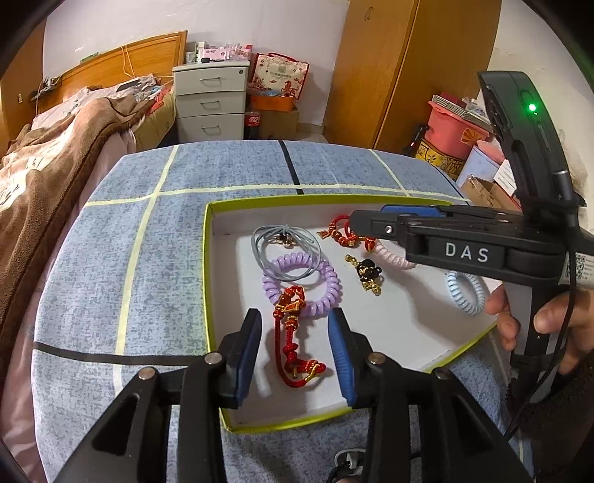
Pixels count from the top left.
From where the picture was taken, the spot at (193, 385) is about 6.0 cm away.
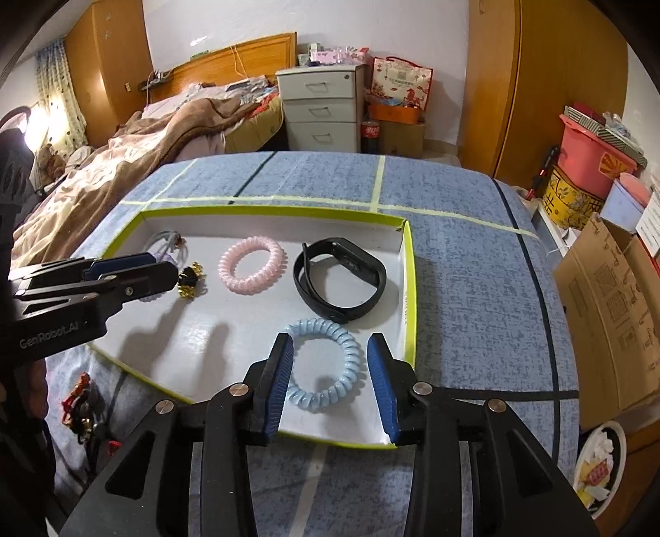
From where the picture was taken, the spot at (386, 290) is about 17.3 cm away.
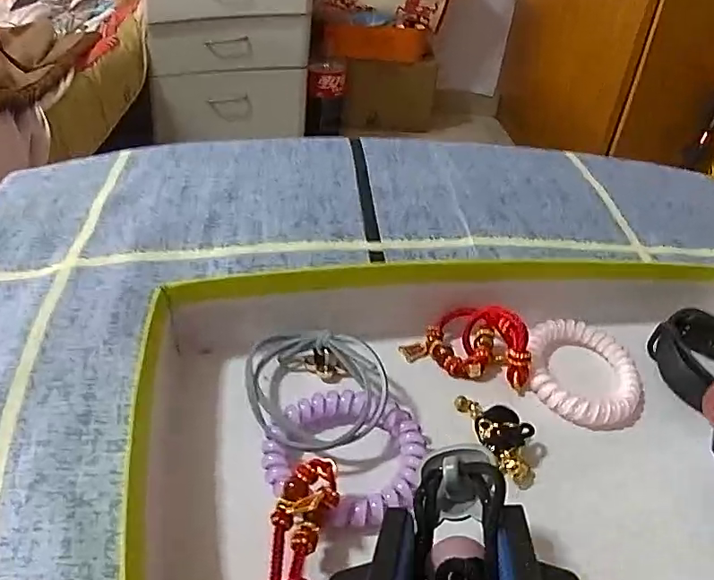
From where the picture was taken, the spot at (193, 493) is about 16.1 cm away.
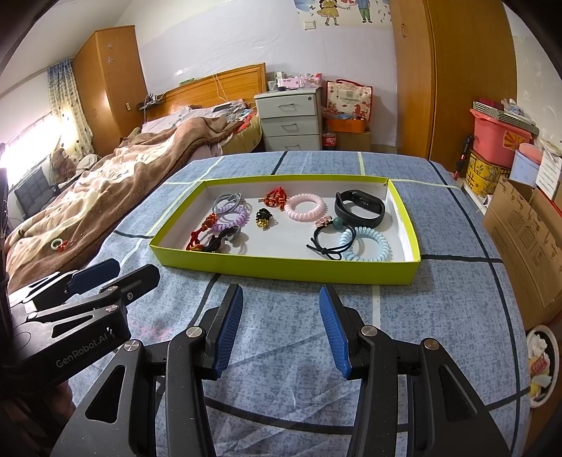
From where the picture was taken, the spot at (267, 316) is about 17.3 cm away.
